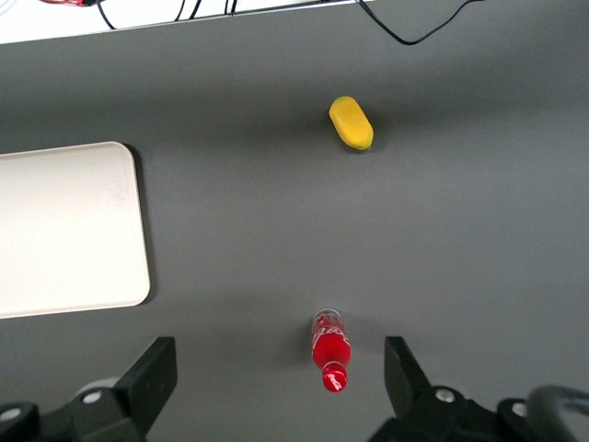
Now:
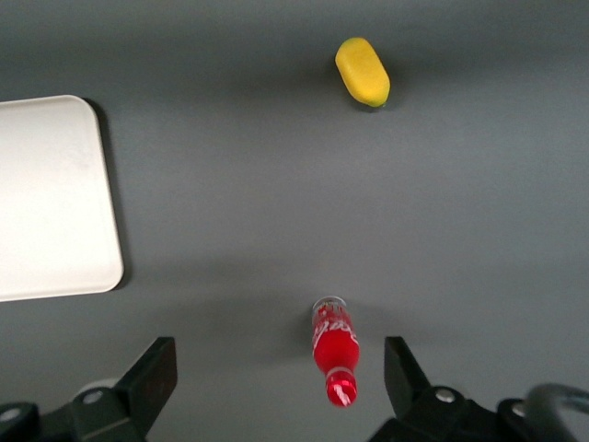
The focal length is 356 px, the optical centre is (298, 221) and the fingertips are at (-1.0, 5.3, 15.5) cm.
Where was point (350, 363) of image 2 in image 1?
[342, 359]
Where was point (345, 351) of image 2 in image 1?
[338, 349]
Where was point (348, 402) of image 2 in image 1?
[340, 388]
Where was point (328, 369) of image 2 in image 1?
[324, 363]
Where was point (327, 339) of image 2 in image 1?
[323, 340]
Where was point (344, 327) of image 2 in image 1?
[338, 331]
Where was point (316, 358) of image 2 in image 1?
[314, 357]
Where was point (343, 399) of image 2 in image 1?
[336, 385]
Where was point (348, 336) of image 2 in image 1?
[341, 338]
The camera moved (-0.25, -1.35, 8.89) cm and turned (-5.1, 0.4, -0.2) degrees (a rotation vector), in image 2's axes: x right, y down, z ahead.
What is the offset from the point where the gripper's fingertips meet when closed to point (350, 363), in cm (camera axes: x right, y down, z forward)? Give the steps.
Match in image 1: (342, 359)
Lens distortion: small
Without the rotation = (342, 359) rotated by (5.1, -0.4, 0.2) degrees = (338, 324)
Parallax in y = 324 − 363 = -39 px
Pixels from centre = 324 − 221 = 103 px
Depth = (focal length × move down − pixels from centre × move ahead) ÷ parallax = (356 × (-1.35) − 103 × 8.89) ÷ (-39) = (-480.6 − 915.67) ÷ (-39) = -1396.27 ÷ (-39) = 35.8 cm
Right of the camera = (x − centre x) × depth ÷ focal length = (350 − 298) × 35.8 ÷ 356 = 5.2 cm
Down from the camera = (y − centre y) × depth ÷ focal length = (363 − 221) × 35.8 ÷ 356 = 14.3 cm
Offset = (right, down, depth) − fingertips = (5.2, 14.3, 35.8) − (-1.0, 5.3, 15.5) = (6.2, 9.0, 20.3) cm
Would closing now pinch that exact spot? no
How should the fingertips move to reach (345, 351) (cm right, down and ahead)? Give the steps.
Match in image 1: (338, 349)
Lens distortion: small
Without the rotation = (338, 349) rotated by (5.1, -0.4, 0.2) degrees = (334, 314)
Parallax in y = 314 − 351 = -37 px
Pixels from centre = 314 − 221 = 93 px
Depth = (focal length × move down − pixels from centre × move ahead) ÷ parallax = (356 × (-1.35) − 93 × 8.89) ÷ (-37) = (-480.6 − 826.77) ÷ (-37) = -1307.37 ÷ (-37) = 35.3 cm
Right of the camera = (x − centre x) × depth ÷ focal length = (345 − 298) × 35.3 ÷ 356 = 4.7 cm
Down from the camera = (y − centre y) × depth ÷ focal length = (351 − 221) × 35.3 ÷ 356 = 12.9 cm
Offset = (right, down, depth) − fingertips = (4.7, 12.9, 35.3) − (-1.0, 5.3, 15.5) = (5.7, 7.6, 19.8) cm
Would closing now pinch that exact spot? no
